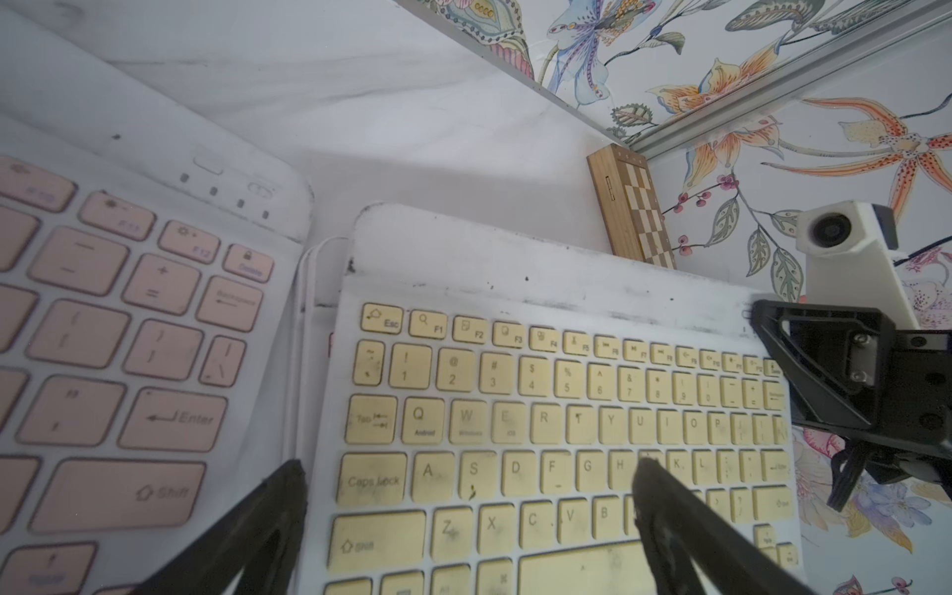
Measured at the fingertips, my distance to the keys seen at column 515, row 412 is 30mm.
The wooden chessboard seen at column 636, row 206 lies roughly 357mm from the fingertips.
